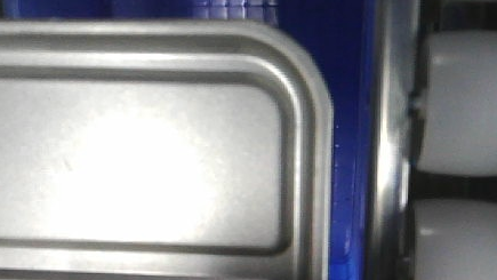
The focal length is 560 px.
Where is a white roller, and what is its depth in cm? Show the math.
Pixel: (485, 94)
Edges: (477, 175), (487, 31)
Span in pixels = sqrt((487 - 477)^2 + (175 - 31)^2) = 144 px
Actual span: about 3.0 cm
Distance from the camera = focal length * actual span / span in pixels = 560 * 3.0 / 144 = 11.7 cm
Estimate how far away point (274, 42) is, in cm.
10.7
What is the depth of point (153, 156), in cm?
11.9
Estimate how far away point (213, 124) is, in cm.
11.6
